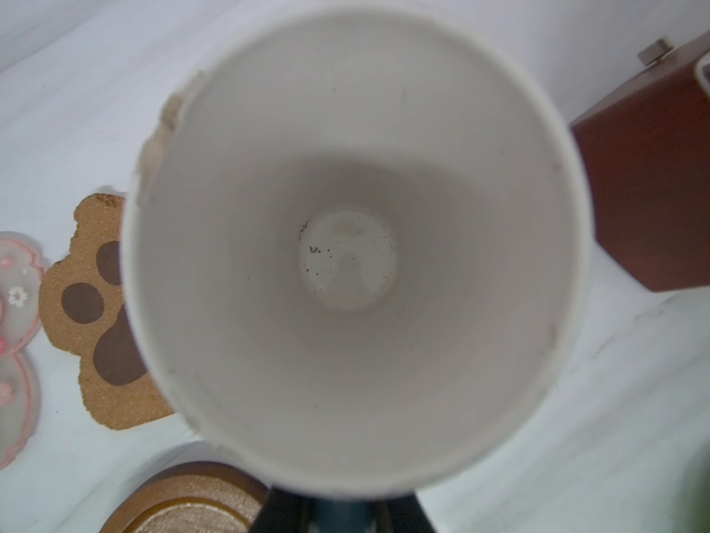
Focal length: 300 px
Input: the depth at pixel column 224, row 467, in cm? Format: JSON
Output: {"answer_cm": 15.1}
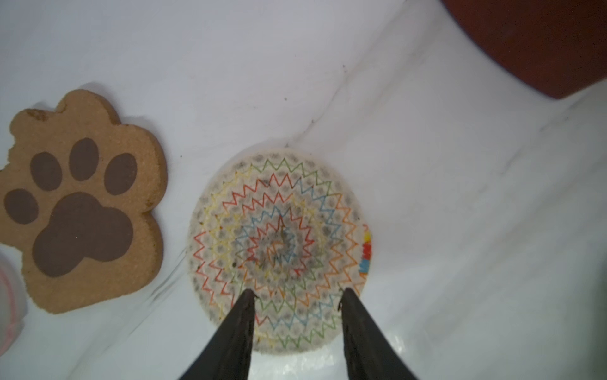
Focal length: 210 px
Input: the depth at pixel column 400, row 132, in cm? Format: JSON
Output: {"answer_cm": 11.9}
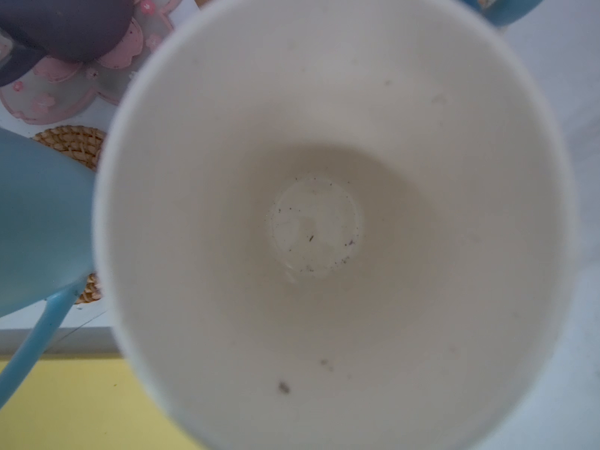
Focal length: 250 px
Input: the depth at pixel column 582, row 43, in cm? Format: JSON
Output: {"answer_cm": 15.5}
